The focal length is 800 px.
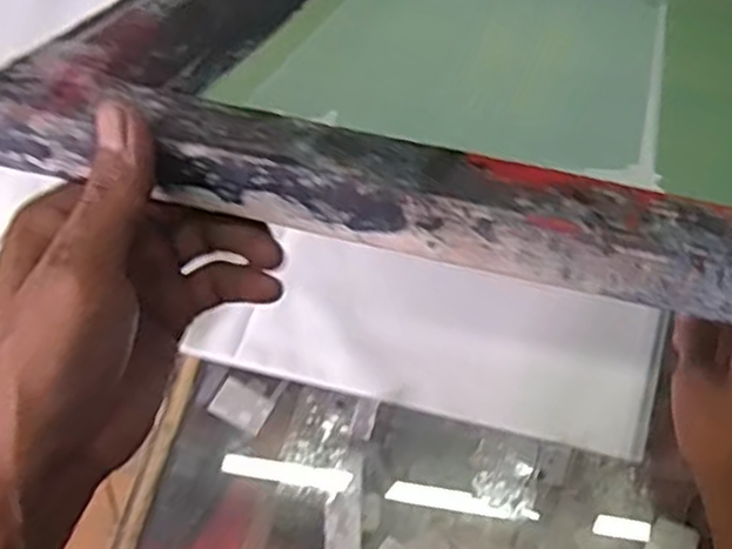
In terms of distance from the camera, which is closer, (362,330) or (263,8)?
(263,8)

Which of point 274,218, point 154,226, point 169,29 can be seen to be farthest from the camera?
point 169,29

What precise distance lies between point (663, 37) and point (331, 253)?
0.951 ft

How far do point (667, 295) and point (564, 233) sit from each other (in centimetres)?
4.3

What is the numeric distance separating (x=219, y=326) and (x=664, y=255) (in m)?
0.41

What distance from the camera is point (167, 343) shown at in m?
0.36

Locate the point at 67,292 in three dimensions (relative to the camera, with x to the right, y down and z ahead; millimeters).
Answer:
(-91, 5, 277)

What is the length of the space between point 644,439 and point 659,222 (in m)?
0.32

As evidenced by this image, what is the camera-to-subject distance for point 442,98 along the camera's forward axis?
0.39 m

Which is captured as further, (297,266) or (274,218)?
(297,266)

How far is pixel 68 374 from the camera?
0.936ft

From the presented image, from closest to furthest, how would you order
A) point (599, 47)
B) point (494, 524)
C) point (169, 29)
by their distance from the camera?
point (169, 29), point (599, 47), point (494, 524)

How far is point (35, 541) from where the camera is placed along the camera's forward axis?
1.024 feet

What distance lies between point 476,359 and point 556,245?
322mm

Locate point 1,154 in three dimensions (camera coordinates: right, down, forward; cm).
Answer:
(-13.1, -4.5, 33.2)

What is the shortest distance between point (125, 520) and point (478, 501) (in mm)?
247

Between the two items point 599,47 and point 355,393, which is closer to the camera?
point 599,47

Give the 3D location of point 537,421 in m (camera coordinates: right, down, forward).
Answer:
(0.124, 0.105, 0.564)

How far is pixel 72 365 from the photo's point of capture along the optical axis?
0.28 metres

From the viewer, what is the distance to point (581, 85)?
0.39m

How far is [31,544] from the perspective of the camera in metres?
0.31

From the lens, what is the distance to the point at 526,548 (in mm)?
548

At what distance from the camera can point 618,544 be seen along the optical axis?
536 millimetres
